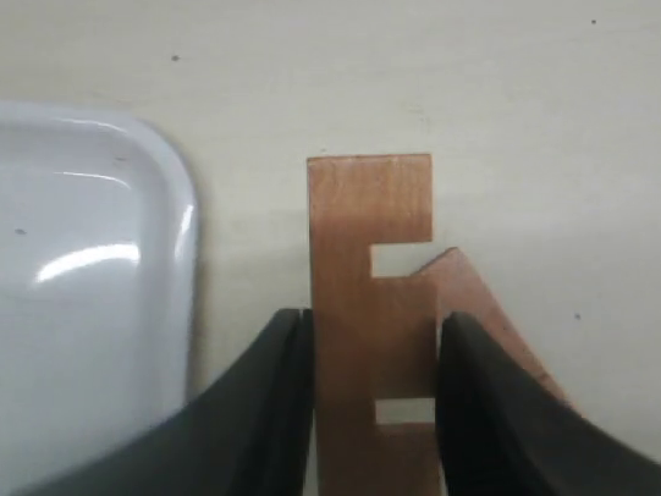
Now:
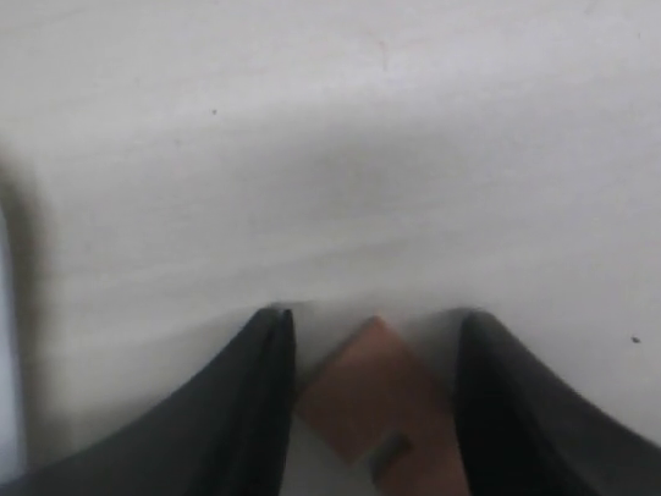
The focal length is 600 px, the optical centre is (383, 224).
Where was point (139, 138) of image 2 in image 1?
[282, 165]
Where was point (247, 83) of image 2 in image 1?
[351, 139]
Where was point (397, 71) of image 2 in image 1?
[442, 140]
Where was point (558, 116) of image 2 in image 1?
[537, 175]
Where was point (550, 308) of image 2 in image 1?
[527, 293]
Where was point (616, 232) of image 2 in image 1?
[570, 249]
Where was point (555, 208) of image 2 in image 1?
[533, 230]
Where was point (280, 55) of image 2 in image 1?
[372, 124]
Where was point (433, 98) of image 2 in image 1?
[462, 157]
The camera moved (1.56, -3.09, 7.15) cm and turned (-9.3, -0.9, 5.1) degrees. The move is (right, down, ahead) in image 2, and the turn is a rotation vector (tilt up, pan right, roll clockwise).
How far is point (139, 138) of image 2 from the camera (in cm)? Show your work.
Match in image 1: (282, 165)
Lens distortion: small
Without the rotation = (282, 165) rotated by (9.3, 0.9, -5.1) degrees = (280, 74)
Shift in x = 280 - 139 = 141 px
Pixels from centre = 280 - 383 = -103 px
Depth = (focal length * move right - pixels from centre * move ahead) / shift = (600 * 1.56 - (-103) * 7.15) / 141 = (936 - (-736.45)) / 141 = 1672.45 / 141 = 11.9 cm
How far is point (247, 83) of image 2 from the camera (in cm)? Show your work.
Match in image 1: (351, 139)
Lens distortion: small
Without the rotation = (351, 139) rotated by (9.3, 0.9, -5.1) degrees = (347, 40)
Shift in x = 347 - 247 = 100 px
Pixels from centre = 347 - 383 = -36 px
Depth = (focal length * move right - pixels from centre * move ahead) / shift = (600 * 1.56 - (-36) * 7.15) / 100 = (936 - (-257.4)) / 100 = 1193.4 / 100 = 11.9 cm
